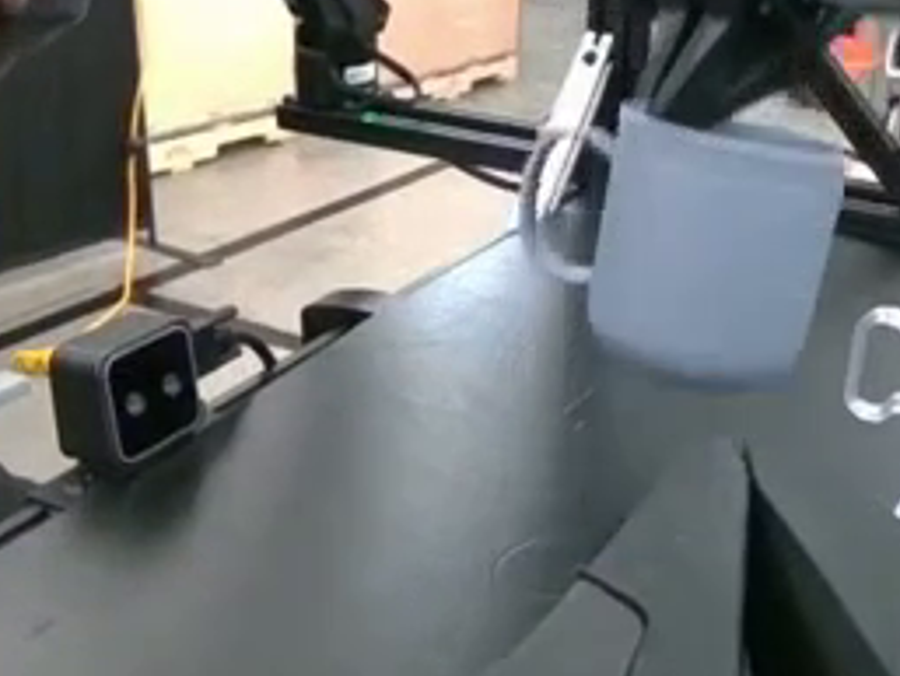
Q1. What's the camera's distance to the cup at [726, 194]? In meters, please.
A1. Approximately 0.384 m.

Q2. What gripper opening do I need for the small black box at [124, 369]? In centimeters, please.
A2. Approximately 5.2 cm.

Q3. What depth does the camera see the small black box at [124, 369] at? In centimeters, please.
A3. Approximately 40.7 cm.

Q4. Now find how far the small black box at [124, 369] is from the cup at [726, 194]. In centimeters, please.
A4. Approximately 22.2 cm.

